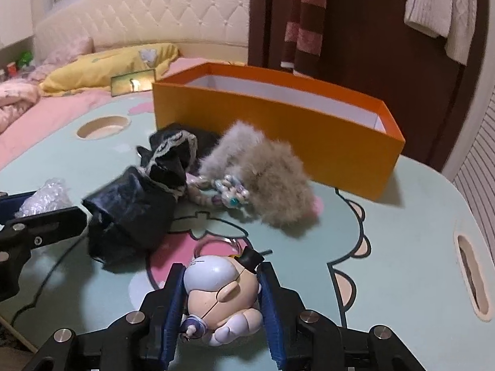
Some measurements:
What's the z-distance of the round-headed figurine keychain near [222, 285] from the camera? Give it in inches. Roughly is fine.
Approximately 4 in.

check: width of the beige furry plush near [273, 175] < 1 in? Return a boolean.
False

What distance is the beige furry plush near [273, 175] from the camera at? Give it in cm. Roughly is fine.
Approximately 15 cm.

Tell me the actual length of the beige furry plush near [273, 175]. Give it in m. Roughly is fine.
Approximately 0.06 m.

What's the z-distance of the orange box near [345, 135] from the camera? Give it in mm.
Approximately 174 mm.

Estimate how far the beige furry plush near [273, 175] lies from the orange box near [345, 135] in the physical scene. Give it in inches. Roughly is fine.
Approximately 3 in.

